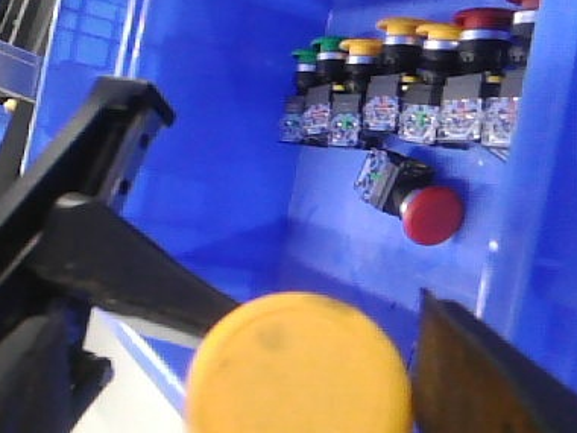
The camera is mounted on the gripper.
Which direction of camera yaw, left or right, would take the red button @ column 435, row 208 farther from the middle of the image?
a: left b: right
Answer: a: left
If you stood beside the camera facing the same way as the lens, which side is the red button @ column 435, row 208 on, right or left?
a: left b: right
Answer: b: right
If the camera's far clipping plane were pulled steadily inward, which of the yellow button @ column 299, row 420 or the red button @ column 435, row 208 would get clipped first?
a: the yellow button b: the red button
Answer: b: the red button
